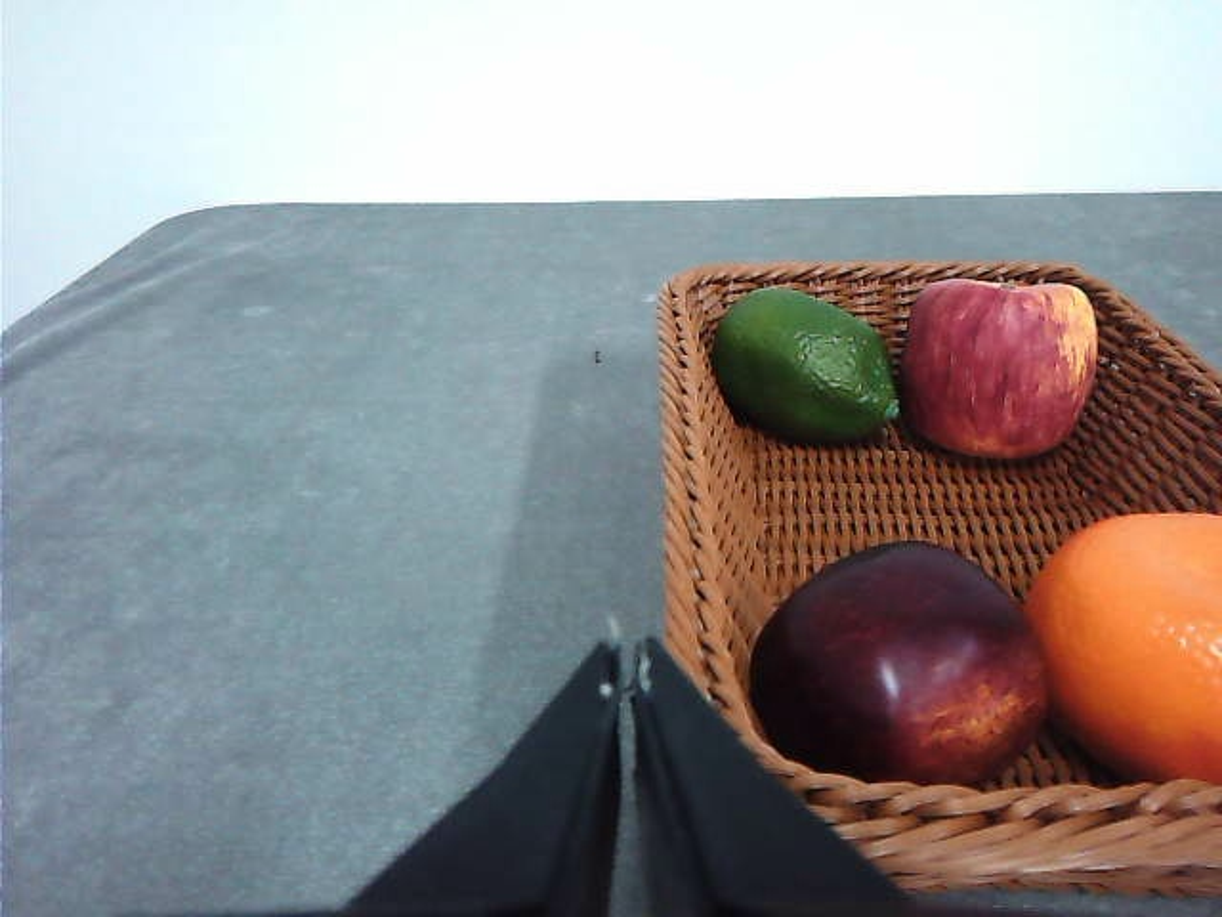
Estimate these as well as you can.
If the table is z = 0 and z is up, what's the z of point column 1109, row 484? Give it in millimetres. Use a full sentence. Relative to the table, the height of point column 1109, row 484 is 19 mm.
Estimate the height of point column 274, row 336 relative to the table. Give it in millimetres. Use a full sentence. Relative to the table, the height of point column 274, row 336 is 0 mm.
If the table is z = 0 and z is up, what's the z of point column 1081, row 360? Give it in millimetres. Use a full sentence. Measured up from the table, point column 1081, row 360 is at 61 mm.
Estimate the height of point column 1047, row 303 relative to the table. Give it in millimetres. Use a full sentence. Measured up from the table, point column 1047, row 303 is at 80 mm.
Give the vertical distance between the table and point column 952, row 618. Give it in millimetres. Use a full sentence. Point column 952, row 618 is 68 mm above the table.
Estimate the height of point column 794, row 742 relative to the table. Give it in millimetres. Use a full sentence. Relative to the table, the height of point column 794, row 742 is 39 mm.
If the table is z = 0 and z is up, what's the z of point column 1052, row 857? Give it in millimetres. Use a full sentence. Point column 1052, row 857 is 62 mm above the table.
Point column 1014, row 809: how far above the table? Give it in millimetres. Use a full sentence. Relative to the table, the height of point column 1014, row 809 is 65 mm.
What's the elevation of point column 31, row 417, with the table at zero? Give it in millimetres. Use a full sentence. Relative to the table, the height of point column 31, row 417 is 0 mm.
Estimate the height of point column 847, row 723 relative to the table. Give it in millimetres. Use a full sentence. Point column 847, row 723 is 52 mm above the table.
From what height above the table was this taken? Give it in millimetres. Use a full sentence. The lens's height over the table is 208 mm.
